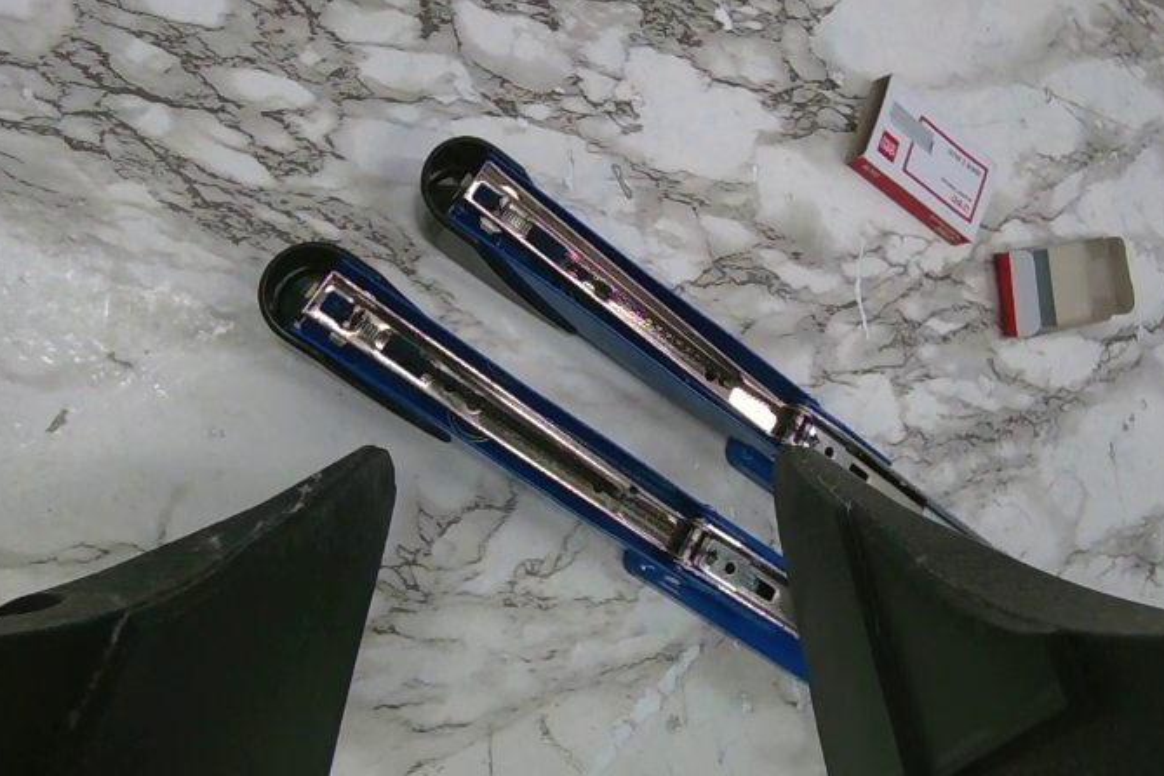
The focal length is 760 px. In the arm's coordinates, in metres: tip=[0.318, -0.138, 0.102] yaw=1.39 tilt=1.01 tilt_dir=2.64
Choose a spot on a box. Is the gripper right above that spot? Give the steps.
Box: pixel (916, 157)
Going straight down, the gripper lands at: (482, 448)
Offset right in the image ≈ 0.178 m
Offset up in the image ≈ 0.113 m
Image right, in the arm's axes = (cos(yaw), sin(yaw)) = (cos(1.39), sin(1.39)) = (0.180, 0.984)
Image up, in the arm's axes = (-sin(yaw), cos(yaw)) = (-0.984, 0.180)
Move = offset right × image right + offset up × image up = 0.178 × (0.180, 0.984) + 0.113 × (-0.984, 0.180) = (-0.079, 0.195) m
Target = tip + move = (0.318, -0.138) + (-0.079, 0.195) = (0.239, 0.057) m
Distance to move = √((-0.079)² + 0.195²) = 0.210 m
Lined up (within 0.02 m)? 0.210 ≥ 0.02, so no
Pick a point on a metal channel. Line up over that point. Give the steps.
Metal channel: pixel (362, 324)
Going straight down, the gripper lands at: (482, 448)
Offset right in the image ≈ -0.033 m
Offset up in the image ≈ 0.033 m
Image right, in the arm's axes = (cos(yaw), sin(yaw)) = (cos(1.39), sin(1.39)) = (0.180, 0.984)
Image up, in the arm's axes = (-sin(yaw), cos(yaw)) = (-0.984, 0.180)
Move = offset right × image right + offset up × image up = -0.033 × (0.180, 0.984) + 0.033 × (-0.984, 0.180) = (-0.038, -0.027) m
Target = tip + move = (0.318, -0.138) + (-0.038, -0.027) = (0.280, -0.165) m
Distance to move = √((-0.038)² + (-0.027)²) = 0.047 m
Lined up before the move (within 0.02 m)? 0.047 ≥ 0.02, so no
